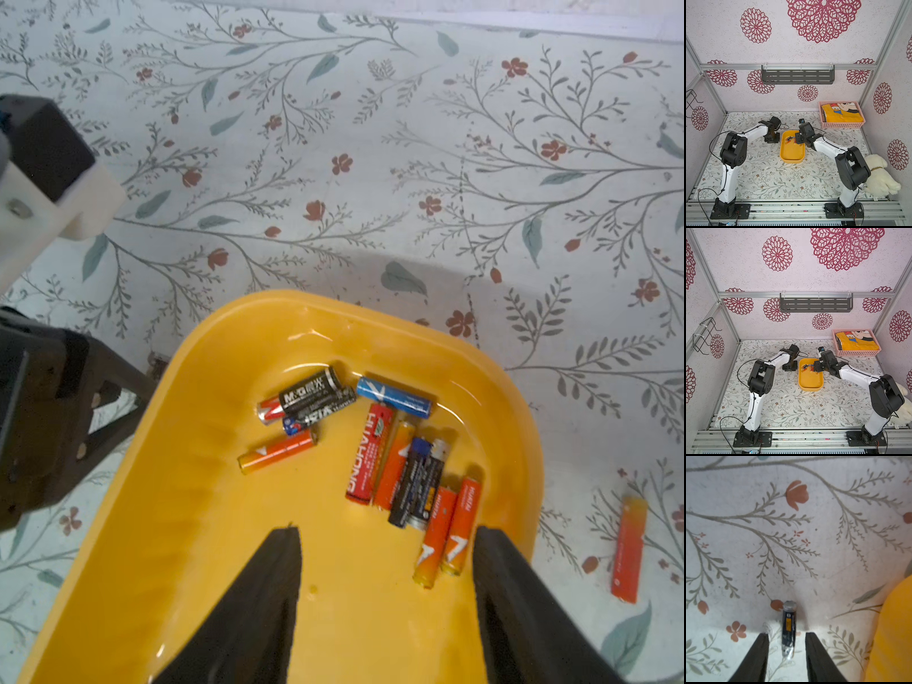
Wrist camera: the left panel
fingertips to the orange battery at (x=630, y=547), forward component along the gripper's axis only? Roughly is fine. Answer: 6 cm.
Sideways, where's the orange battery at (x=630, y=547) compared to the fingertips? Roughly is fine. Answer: 12 cm right.
